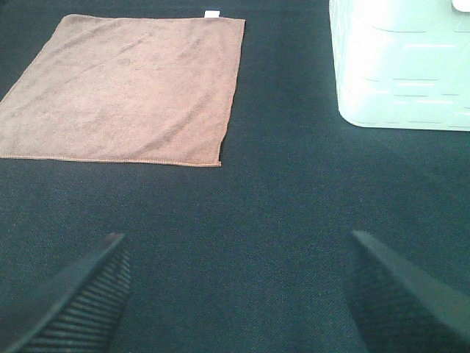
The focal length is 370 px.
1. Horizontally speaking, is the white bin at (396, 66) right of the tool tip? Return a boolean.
True
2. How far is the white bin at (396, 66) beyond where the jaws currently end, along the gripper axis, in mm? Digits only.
296
